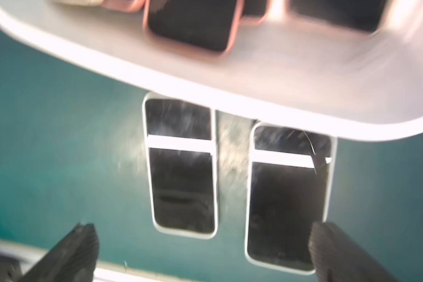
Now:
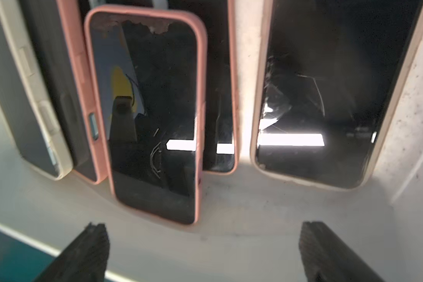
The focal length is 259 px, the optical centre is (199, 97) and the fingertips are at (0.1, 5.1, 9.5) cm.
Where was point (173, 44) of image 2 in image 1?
out of view
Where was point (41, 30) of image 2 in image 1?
out of view
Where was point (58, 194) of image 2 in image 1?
[80, 24]
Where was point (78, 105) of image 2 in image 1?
out of view
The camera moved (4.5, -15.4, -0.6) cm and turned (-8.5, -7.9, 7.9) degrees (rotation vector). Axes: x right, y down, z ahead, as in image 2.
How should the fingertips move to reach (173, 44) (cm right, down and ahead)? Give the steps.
In image 1: out of view, so can't triangulate
Depth by eye ≈ 14.4 cm
Right of the camera ≈ -1.4 cm
Down from the camera ≈ -2.7 cm
From the fingertips = (right, down, depth) − fingertips = (-1.4, -2.7, 14.4) − (0.1, 5.1, 9.5) = (-1.5, -7.8, 4.9) cm
Is that point where the fingertips would close? no
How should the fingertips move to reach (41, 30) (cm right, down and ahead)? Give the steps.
In image 1: out of view, so can't triangulate
Depth by eye ≈ 16.1 cm
Right of the camera ≈ -9.8 cm
Down from the camera ≈ -3.9 cm
From the fingertips = (right, down, depth) − fingertips = (-9.8, -3.9, 16.1) − (0.1, 5.1, 9.5) = (-9.9, -9.0, 6.6) cm
Is that point where the fingertips would close? no
